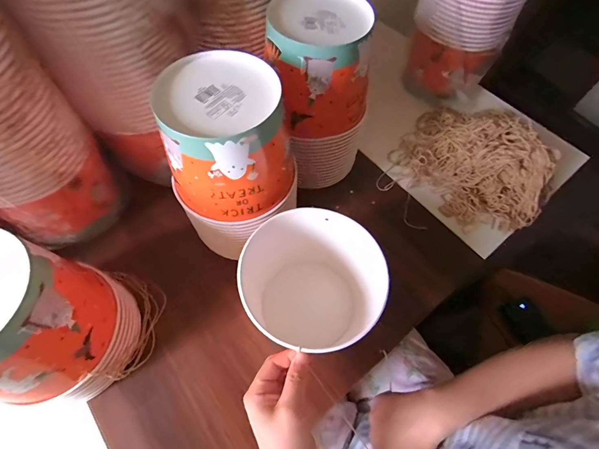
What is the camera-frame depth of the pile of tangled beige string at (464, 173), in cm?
56.6
